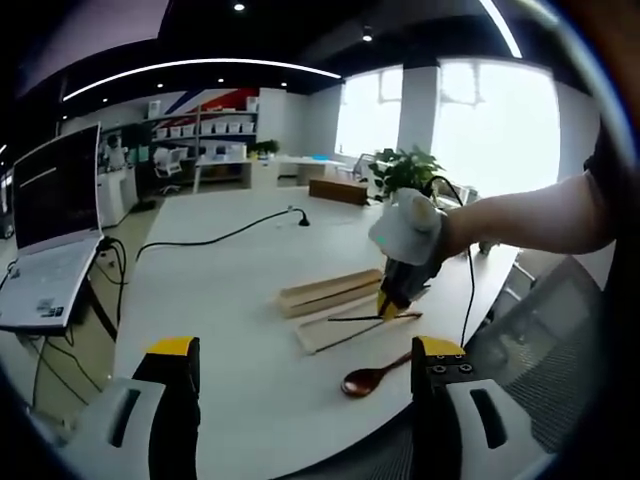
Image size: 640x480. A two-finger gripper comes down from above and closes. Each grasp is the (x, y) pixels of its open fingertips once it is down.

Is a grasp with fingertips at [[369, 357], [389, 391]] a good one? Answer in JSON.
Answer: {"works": false, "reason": "slips"}

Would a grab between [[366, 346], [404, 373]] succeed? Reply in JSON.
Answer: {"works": false, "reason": "slips"}

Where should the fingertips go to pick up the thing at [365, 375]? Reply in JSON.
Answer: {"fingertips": [[352, 364], [385, 389]]}

